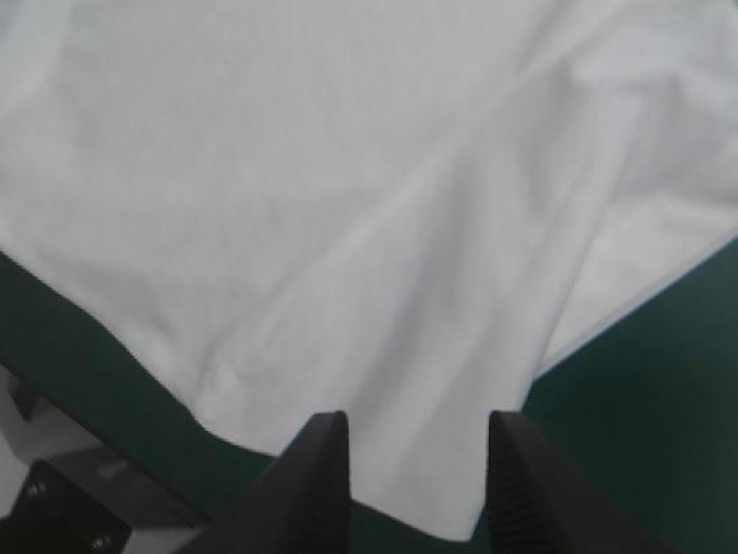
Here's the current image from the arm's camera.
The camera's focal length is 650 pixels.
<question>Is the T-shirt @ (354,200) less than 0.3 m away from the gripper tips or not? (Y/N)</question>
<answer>Y</answer>
